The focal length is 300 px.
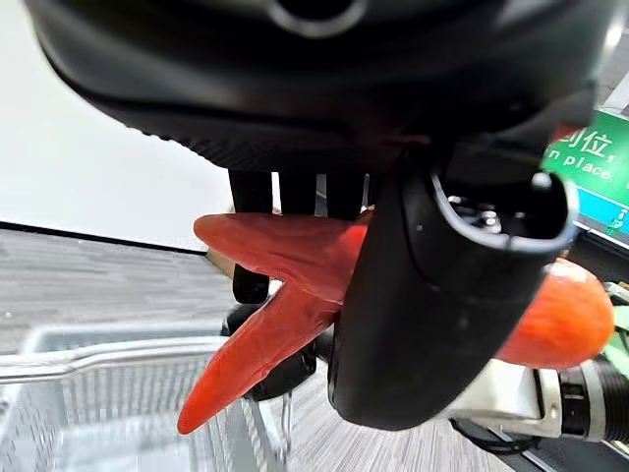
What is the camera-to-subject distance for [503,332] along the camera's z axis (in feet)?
0.20

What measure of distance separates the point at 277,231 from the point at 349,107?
0.193ft

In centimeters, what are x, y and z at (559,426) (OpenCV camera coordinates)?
(16.2, 12.4, 20.9)

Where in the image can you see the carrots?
(266, 325)

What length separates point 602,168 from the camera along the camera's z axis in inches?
49.49

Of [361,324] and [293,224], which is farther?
[293,224]

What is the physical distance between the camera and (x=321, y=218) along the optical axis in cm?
10.3

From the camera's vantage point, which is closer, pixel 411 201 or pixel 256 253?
pixel 411 201

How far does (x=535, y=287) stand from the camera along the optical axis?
0.06 metres

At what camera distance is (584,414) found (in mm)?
207

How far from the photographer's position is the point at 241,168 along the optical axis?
8.2 cm

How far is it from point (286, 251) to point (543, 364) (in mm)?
96

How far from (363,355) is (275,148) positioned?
5.3cm

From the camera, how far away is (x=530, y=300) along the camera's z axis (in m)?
0.06

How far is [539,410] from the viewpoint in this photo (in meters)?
0.22

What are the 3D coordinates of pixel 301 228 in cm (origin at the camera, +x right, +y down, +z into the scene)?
(-1.0, -0.7, 10.3)

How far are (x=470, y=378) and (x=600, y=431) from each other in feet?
0.75

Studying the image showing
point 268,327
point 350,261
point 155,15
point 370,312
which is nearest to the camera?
point 155,15
